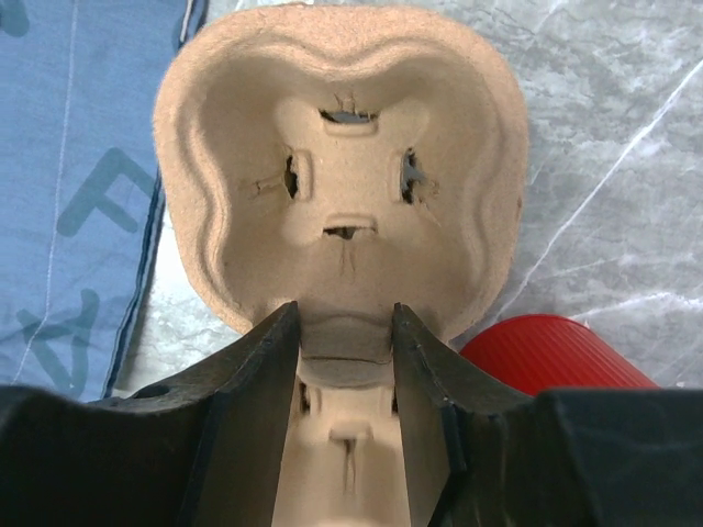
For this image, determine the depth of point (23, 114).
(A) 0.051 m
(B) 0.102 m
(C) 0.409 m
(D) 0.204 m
D
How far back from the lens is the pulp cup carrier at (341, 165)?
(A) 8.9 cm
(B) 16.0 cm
B
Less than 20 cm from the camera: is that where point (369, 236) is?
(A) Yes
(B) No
A
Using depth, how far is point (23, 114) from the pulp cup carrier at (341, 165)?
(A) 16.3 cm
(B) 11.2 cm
A
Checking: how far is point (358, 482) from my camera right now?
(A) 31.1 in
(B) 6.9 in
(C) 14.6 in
B
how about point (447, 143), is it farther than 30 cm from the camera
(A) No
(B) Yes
A
